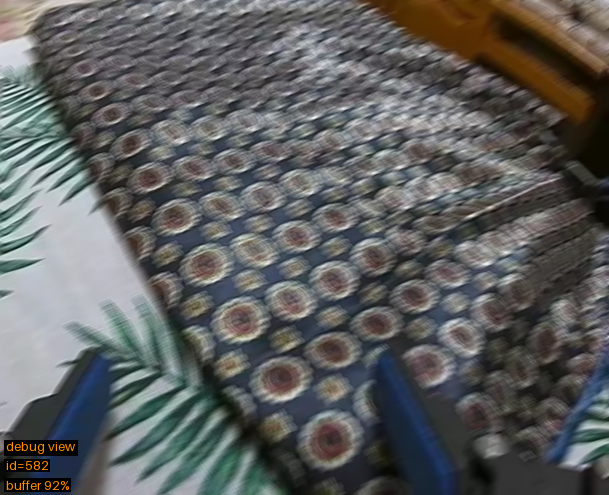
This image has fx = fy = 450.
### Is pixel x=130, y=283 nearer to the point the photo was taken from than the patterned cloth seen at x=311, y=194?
yes

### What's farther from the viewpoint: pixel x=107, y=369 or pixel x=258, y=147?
pixel x=258, y=147

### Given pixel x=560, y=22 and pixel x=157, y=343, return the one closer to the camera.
pixel x=157, y=343

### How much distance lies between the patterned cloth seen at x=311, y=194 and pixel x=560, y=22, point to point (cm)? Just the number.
157.8

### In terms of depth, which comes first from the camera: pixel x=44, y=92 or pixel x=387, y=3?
pixel x=44, y=92

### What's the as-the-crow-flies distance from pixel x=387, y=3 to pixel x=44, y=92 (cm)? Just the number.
146.2

